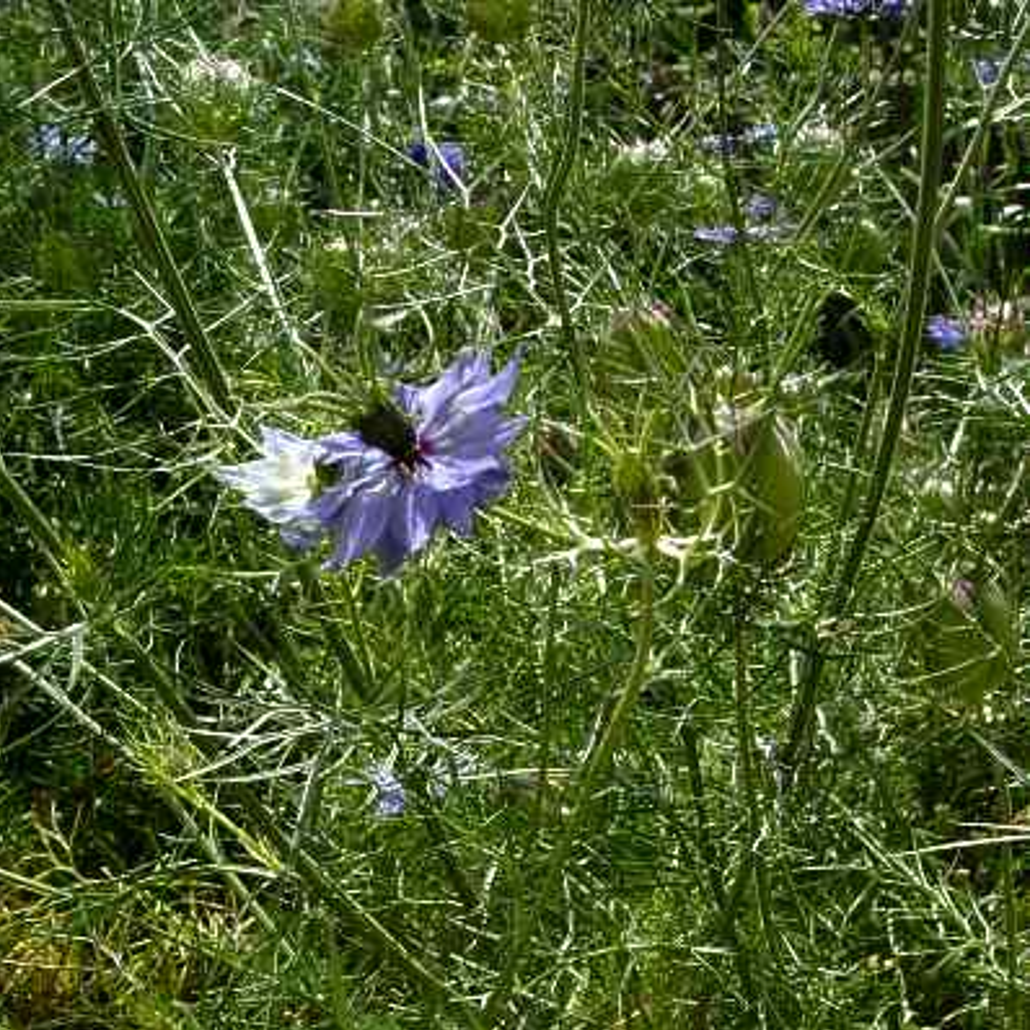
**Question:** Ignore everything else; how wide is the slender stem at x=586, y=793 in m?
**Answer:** 0.002 m.

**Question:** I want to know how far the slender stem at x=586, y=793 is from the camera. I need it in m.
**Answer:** 0.445 m.

